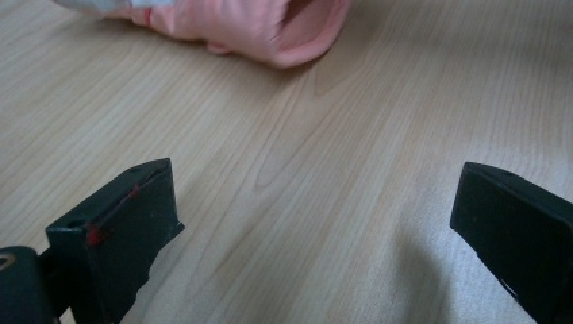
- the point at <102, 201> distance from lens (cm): 6.5
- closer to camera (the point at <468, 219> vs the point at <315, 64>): point at <468, 219>
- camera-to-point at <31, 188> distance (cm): 14.1
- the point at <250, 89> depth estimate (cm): 16.0
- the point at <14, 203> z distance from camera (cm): 13.8
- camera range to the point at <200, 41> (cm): 18.8
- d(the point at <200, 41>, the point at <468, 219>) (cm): 17.7
